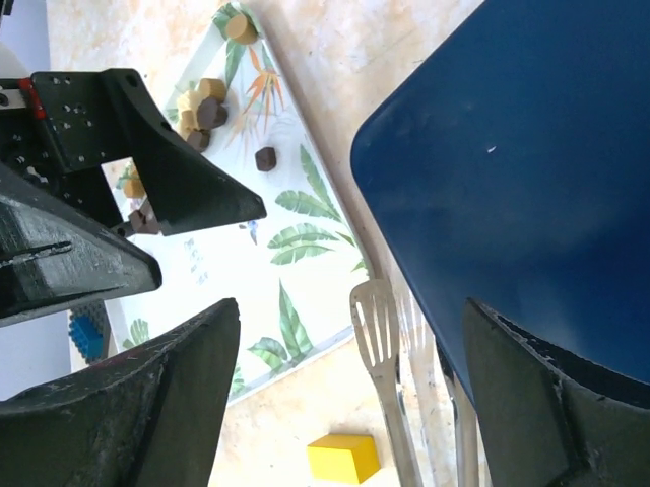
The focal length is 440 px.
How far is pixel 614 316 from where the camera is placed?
0.15m

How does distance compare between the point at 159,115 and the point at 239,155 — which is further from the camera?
the point at 239,155

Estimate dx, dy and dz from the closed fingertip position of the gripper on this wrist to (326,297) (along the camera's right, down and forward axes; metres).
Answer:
(-0.007, 0.021, 0.192)

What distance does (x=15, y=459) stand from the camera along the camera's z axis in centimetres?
5.5

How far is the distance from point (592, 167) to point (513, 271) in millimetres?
49

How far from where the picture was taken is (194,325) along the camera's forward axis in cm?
11.7

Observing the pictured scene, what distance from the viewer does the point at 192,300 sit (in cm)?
47.8

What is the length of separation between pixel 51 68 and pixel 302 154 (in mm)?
651

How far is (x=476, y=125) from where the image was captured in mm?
182

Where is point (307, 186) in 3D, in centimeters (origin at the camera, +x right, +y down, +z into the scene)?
(-1.3, -4.5, 34.7)

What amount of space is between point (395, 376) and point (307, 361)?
0.263ft

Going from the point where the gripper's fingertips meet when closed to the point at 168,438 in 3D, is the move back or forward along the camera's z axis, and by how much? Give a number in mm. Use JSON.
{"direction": "back", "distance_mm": 55}

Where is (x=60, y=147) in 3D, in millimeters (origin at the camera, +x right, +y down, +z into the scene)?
(-135, -49, 237)

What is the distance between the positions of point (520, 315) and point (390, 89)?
0.596 ft

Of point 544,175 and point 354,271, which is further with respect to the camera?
point 354,271

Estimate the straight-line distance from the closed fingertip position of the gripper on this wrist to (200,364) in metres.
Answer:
0.06

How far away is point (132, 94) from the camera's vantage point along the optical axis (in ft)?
0.86

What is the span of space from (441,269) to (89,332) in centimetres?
63.3

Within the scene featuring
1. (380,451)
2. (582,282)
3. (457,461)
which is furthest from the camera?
(380,451)

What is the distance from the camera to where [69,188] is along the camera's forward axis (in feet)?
0.82

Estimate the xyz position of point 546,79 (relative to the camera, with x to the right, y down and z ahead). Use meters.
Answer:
(0.085, -0.063, 0.161)

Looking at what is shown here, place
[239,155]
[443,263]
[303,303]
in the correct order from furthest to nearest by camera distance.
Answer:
1. [239,155]
2. [303,303]
3. [443,263]

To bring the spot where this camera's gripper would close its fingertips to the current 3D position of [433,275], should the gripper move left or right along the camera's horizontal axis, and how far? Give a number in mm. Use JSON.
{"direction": "right", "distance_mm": 41}

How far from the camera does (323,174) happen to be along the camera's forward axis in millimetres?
336

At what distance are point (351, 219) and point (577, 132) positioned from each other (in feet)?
0.61

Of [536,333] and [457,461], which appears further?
[457,461]

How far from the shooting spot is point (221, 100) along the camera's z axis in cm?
41.7
